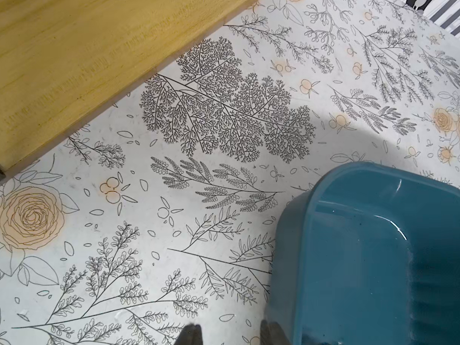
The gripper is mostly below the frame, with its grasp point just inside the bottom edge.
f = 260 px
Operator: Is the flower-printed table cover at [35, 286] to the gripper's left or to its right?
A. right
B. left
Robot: B
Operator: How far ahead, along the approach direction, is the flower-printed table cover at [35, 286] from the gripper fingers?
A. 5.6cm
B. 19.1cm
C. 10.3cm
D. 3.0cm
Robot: A
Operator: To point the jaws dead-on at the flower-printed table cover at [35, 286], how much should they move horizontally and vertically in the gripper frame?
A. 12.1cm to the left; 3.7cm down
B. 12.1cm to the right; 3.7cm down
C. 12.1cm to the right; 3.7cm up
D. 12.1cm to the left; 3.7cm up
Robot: A
